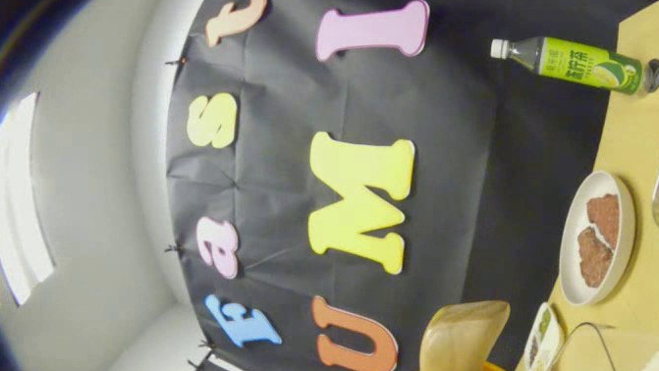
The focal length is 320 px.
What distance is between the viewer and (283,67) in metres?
0.841

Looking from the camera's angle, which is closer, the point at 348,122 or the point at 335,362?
the point at 348,122

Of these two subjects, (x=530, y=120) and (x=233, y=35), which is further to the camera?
(x=233, y=35)

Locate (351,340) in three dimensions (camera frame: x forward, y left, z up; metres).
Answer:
(0.886, -0.037, -0.531)

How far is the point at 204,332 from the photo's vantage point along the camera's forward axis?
1285mm

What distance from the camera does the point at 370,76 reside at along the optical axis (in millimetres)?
701

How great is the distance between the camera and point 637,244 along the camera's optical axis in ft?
0.740

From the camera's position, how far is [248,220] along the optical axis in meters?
1.007

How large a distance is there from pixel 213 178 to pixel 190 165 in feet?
0.507

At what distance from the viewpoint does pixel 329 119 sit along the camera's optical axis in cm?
79.3

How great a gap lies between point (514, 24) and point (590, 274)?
1.899 ft

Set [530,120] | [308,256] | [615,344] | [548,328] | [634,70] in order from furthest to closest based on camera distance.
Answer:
1. [308,256]
2. [530,120]
3. [548,328]
4. [634,70]
5. [615,344]

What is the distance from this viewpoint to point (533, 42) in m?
0.303

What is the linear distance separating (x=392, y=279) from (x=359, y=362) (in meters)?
0.384

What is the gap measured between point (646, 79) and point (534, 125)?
0.313m

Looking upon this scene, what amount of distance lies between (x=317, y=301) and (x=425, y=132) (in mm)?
637

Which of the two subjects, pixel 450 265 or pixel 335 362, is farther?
pixel 335 362

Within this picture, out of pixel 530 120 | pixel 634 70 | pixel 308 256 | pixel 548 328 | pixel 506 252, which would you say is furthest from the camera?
pixel 308 256

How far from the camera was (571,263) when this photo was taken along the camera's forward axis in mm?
377

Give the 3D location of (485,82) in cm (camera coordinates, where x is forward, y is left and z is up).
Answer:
(57.0, -29.2, 25.1)

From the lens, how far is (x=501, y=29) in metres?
0.532

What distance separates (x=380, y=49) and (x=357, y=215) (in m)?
0.459

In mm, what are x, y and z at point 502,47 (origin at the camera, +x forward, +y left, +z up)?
(332, -194, 212)
